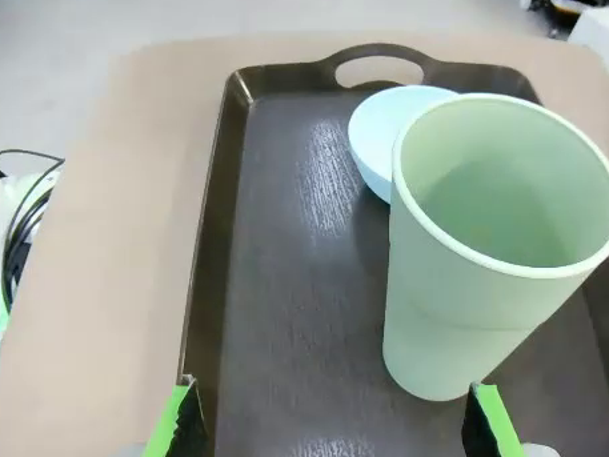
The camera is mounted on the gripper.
Q: Need to know if point 419,147 is further from the camera than point 109,325. Write 1 for yes and 0 for no.
A: 0
Q: Let me check the distance from point 109,325 to point 125,379. I need it in cm.
A: 4.3
Q: Which is the more distant of point 233,335 and point 443,59?
A: point 443,59
Q: What's the distance from my viewpoint to point 607,421 in cm?
A: 23.5
Q: What is the true 3D distance from point 443,59 to point 607,421 in cm?
A: 37.7
Q: Estimate the camera's range to point 224,240. I need it in cm.
A: 33.3
Q: I want to know how far point 125,379 is from the camera. I need it in cm.
A: 28.5
